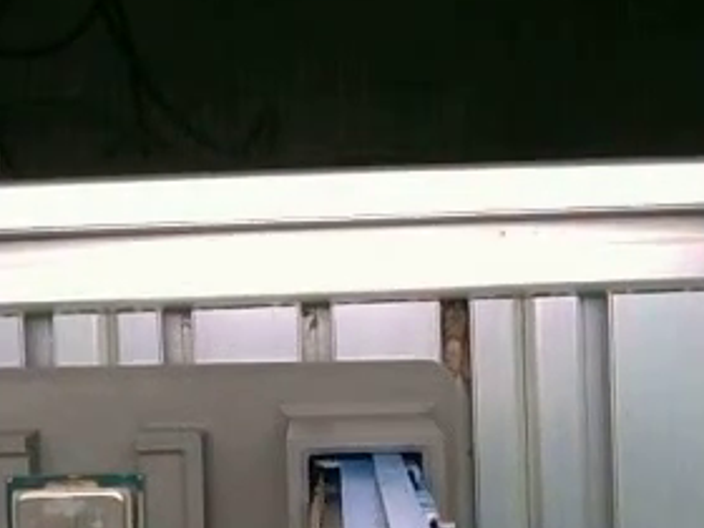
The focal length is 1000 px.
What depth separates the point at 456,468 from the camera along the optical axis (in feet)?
0.924

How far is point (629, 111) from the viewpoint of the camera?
3.749 feet

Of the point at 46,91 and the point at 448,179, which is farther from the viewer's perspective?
the point at 46,91

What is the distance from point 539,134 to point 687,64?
18.9cm

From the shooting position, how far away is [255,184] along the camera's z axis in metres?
0.285

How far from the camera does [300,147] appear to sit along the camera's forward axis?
1129 mm

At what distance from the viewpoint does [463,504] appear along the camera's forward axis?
11.28 inches

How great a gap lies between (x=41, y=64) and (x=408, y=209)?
0.938 m

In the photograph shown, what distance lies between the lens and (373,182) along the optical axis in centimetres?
28.7

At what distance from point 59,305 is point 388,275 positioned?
9.5 cm

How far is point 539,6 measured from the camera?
1140 mm

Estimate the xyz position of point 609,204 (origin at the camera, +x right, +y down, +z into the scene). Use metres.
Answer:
(0.074, -0.017, 0.288)

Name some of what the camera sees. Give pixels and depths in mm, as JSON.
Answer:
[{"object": "grey plastic parts tray", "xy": [212, 406], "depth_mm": 276}]

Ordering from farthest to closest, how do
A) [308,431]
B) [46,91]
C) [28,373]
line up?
1. [46,91]
2. [28,373]
3. [308,431]

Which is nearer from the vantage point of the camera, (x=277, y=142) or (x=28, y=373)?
(x=28, y=373)

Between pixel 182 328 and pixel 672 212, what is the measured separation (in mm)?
146

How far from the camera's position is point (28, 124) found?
1.122 meters

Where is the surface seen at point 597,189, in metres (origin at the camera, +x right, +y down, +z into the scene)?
(0.071, -0.021, 0.288)
